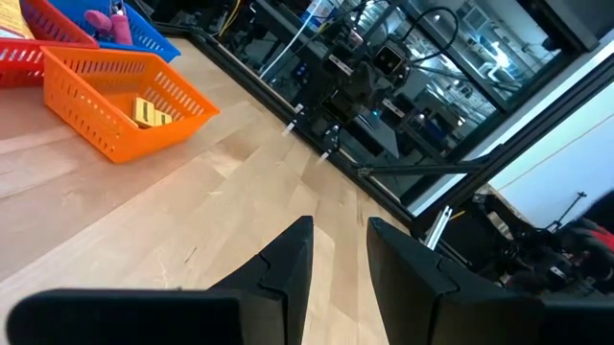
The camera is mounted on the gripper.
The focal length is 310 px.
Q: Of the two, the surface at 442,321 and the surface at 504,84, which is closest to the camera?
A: the surface at 442,321
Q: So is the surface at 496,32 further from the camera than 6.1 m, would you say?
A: no
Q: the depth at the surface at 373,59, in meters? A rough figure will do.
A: 0.58 m
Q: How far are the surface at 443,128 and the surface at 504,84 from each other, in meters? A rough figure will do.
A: 0.80 m
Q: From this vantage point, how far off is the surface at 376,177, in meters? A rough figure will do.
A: 0.85 m
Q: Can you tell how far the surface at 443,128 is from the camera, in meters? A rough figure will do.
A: 3.68 m
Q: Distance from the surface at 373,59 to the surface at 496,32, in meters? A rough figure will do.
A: 3.62 m
